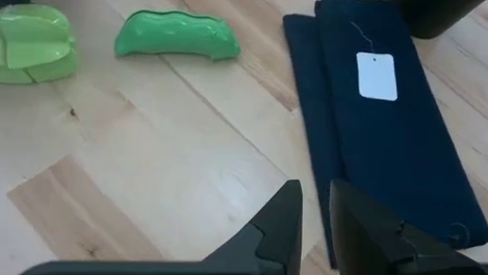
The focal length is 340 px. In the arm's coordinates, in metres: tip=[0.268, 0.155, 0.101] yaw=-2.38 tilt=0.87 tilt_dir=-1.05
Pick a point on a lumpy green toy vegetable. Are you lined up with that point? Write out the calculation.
Lumpy green toy vegetable: pixel (10, 43)
Going straight down, the gripper lands at: (247, 249)
Gap right in the picture ≈ -0.154 m
Gap up in the picture ≈ 0.107 m
Picture right, in the arm's axes = (cos(yaw), sin(yaw)) = (cos(-2.38), sin(-2.38)) = (-0.724, -0.690)
Picture up, in the arm's axes = (-sin(yaw), cos(yaw)) = (0.690, -0.724)
Move = gap right · picture right + gap up · picture up = -0.154 · (-0.724, -0.690) + 0.107 · (0.690, -0.724) = (0.185, 0.029) m
Goal = tip + move = (0.268, 0.155) + (0.185, 0.029) = (0.453, 0.184) m
Distance to move = √(0.185² + 0.029²) = 0.187 m
Lined up (within 0.02 m)? 0.187 ≥ 0.02, so no
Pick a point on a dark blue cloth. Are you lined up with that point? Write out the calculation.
Dark blue cloth: pixel (381, 146)
Going straight down, the gripper lands at: (247, 249)
Gap right in the picture ≈ 0.103 m
Gap up in the picture ≈ 0.083 m
Picture right, in the arm's axes = (cos(yaw), sin(yaw)) = (cos(-2.38), sin(-2.38)) = (-0.724, -0.690)
Picture up, in the arm's axes = (-sin(yaw), cos(yaw)) = (0.690, -0.724)
Move = gap right · picture right + gap up · picture up = 0.103 · (-0.724, -0.690) + 0.083 · (0.690, -0.724) = (-0.017, -0.131) m
Goal = tip + move = (0.268, 0.155) + (-0.017, -0.131) = (0.251, 0.024) m
Distance to move = √((-0.017)² + (-0.131)²) = 0.132 m
Lined up (within 0.02 m)? 0.132 ≥ 0.02, so no
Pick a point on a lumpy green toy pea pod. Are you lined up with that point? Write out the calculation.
Lumpy green toy pea pod: pixel (175, 31)
Going straight down, the gripper lands at: (247, 249)
Gap right in the picture ≈ -0.066 m
Gap up in the picture ≈ 0.150 m
Picture right, in the arm's axes = (cos(yaw), sin(yaw)) = (cos(-2.38), sin(-2.38)) = (-0.724, -0.690)
Picture up, in the arm's axes = (-sin(yaw), cos(yaw)) = (0.690, -0.724)
Move = gap right · picture right + gap up · picture up = -0.066 · (-0.724, -0.690) + 0.150 · (0.690, -0.724) = (0.151, -0.063) m
Goal = tip + move = (0.268, 0.155) + (0.151, -0.063) = (0.419, 0.092) m
Distance to move = √(0.151² + (-0.063)²) = 0.164 m
Lined up (within 0.02 m)? 0.164 ≥ 0.02, so no
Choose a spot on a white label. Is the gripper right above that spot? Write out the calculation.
White label: pixel (377, 71)
Going straight down, the gripper lands at: (247, 249)
Gap right in the picture ≈ 0.111 m
Gap up in the picture ≈ 0.161 m
Picture right, in the arm's axes = (cos(yaw), sin(yaw)) = (cos(-2.38), sin(-2.38)) = (-0.724, -0.690)
Picture up, in the arm's axes = (-sin(yaw), cos(yaw)) = (0.690, -0.724)
Move = gap right · picture right + gap up · picture up = 0.111 · (-0.724, -0.690) + 0.161 · (0.690, -0.724) = (0.031, -0.193) m
Goal = tip + move = (0.268, 0.155) + (0.031, -0.193) = (0.299, -0.038) m
Distance to move = √(0.031² + (-0.193)²) = 0.195 m
Lined up (within 0.02 m)? 0.195 ≥ 0.02, so no
